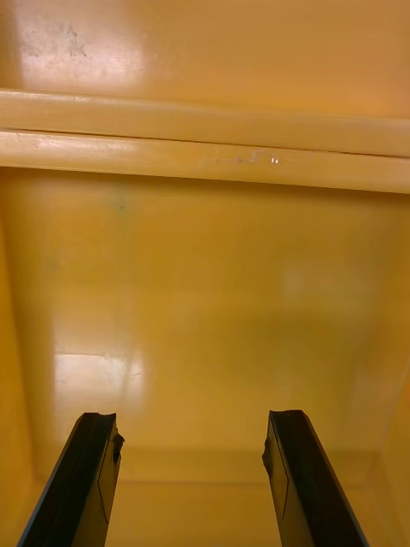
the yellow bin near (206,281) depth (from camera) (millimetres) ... 234
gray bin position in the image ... can't see any gray bin
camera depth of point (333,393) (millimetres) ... 269
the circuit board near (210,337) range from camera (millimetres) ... not visible
